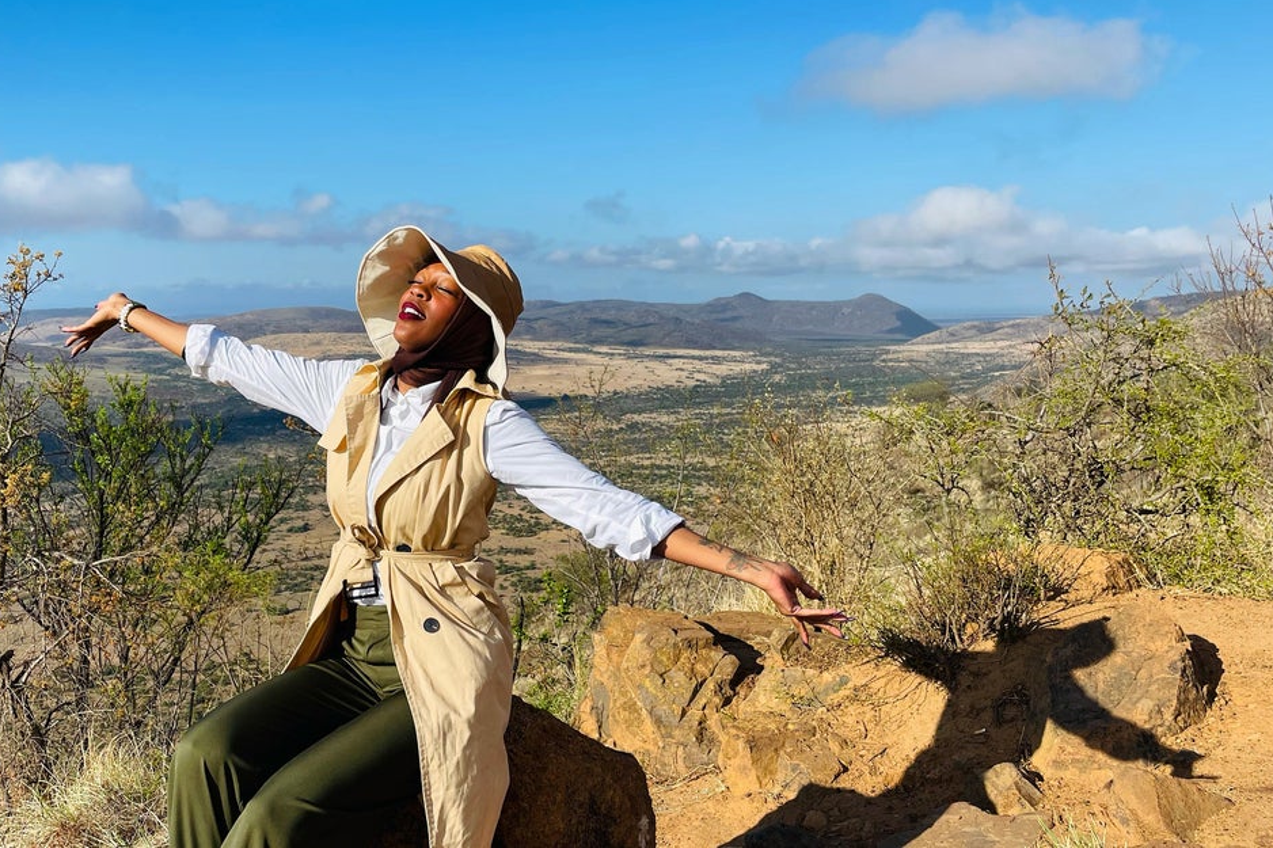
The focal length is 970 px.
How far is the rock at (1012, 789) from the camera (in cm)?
360.5
